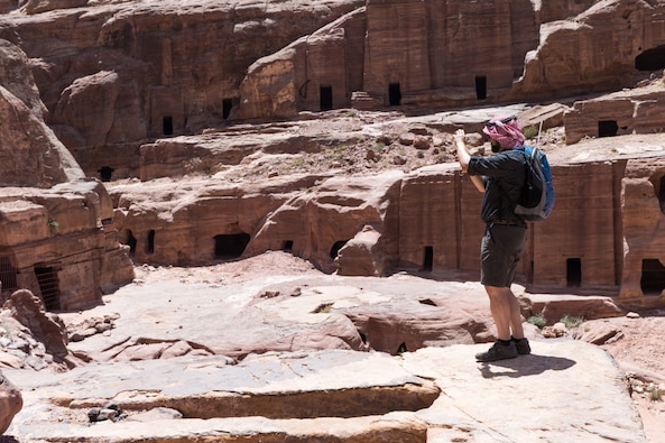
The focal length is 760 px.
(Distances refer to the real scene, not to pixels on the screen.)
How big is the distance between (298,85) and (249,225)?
28.5 ft

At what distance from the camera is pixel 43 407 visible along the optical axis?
5971 millimetres

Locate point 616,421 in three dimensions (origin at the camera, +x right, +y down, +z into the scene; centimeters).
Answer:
(183, 129, 489)

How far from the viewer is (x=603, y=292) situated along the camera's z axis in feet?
55.1

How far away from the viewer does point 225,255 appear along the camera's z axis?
23710 millimetres

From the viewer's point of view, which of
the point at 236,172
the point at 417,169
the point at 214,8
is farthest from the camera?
the point at 214,8

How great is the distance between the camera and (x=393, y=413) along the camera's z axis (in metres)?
5.41

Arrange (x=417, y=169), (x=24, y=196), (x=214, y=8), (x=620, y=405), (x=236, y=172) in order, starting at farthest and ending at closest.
(x=214, y=8)
(x=236, y=172)
(x=417, y=169)
(x=24, y=196)
(x=620, y=405)

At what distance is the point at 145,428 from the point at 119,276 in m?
14.1

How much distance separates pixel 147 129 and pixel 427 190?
15095 mm

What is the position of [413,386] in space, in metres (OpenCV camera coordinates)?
(0.61, 1.25, 5.76)

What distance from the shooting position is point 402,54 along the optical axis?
27.8 meters

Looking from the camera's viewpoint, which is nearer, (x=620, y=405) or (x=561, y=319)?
(x=620, y=405)

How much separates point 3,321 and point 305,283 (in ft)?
20.5

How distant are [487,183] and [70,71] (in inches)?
1101

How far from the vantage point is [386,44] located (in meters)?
27.9

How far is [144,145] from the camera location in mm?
27461

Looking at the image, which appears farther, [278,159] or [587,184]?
[278,159]

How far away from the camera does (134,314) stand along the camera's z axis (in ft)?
48.7

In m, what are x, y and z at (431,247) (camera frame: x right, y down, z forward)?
(2.55, 0.67, 19.62)

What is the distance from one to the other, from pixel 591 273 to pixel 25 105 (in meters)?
14.3

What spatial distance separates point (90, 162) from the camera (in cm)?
2993
